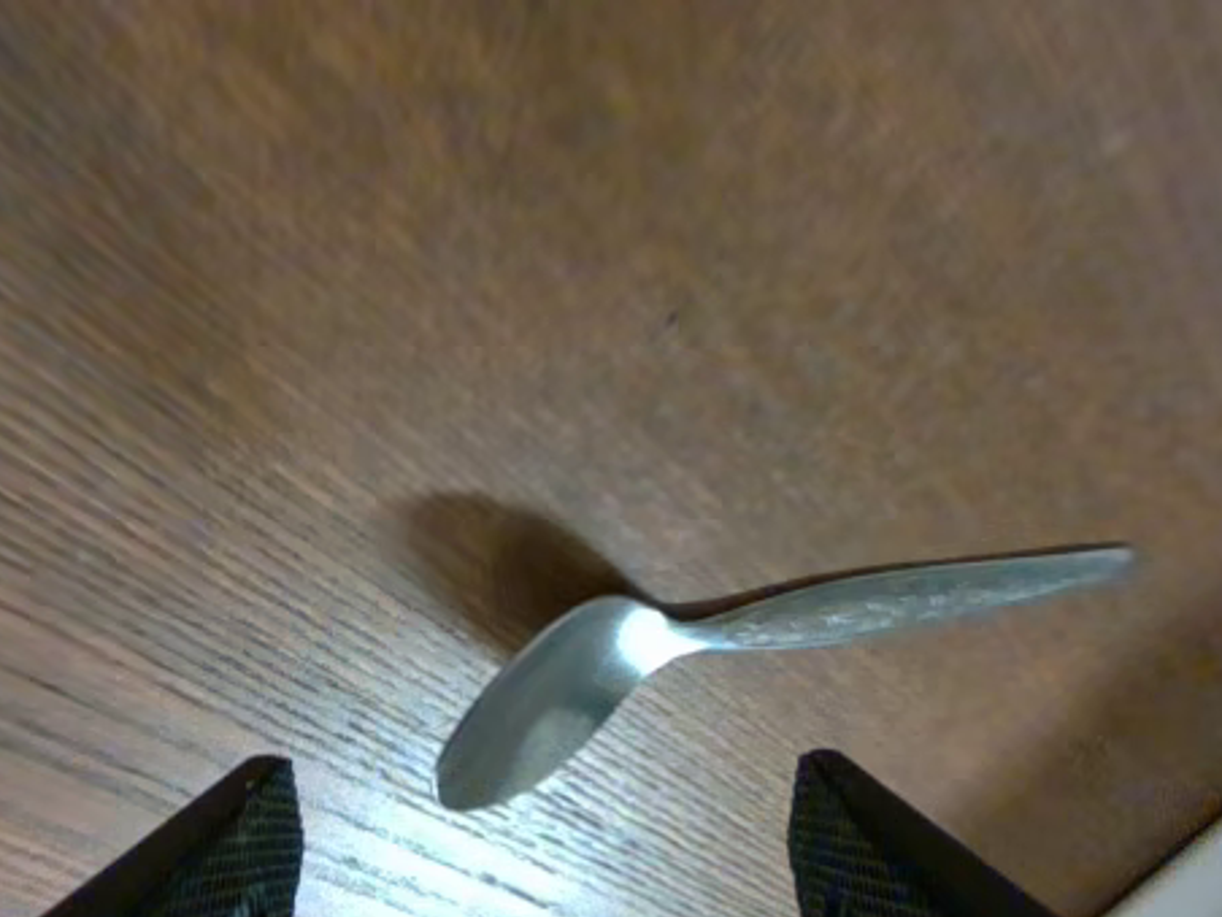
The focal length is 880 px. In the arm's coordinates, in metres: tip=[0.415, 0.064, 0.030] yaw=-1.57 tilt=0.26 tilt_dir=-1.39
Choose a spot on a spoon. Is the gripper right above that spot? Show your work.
Spoon: at (563, 685)
Going straight down, the gripper lands at: (494, 660)
Gap right in the image ≈ 0.011 m
Gap up in the image ≈ -0.009 m
Image right, in the arm's axes = (cos(yaw), sin(yaw)) = (cos(-1.57), sin(-1.57)) = (0.001, -1.000)
Image up, in the arm's axes = (-sin(yaw), cos(yaw)) = (1.000, 0.001)
Move = gap right × image right + gap up × image up = 0.011 × (0.001, -1.000) + (-0.009) × (1.000, 0.001) = (-0.009, -0.011) m
New position = tip + move = (0.415, 0.064) + (-0.009, -0.011) = (0.406, 0.053) m
Length of the move = √((-0.009)² + (-0.011)²) = 0.014 m
Lined up (within 0.02 m)? 0.014 < 0.02, so yes
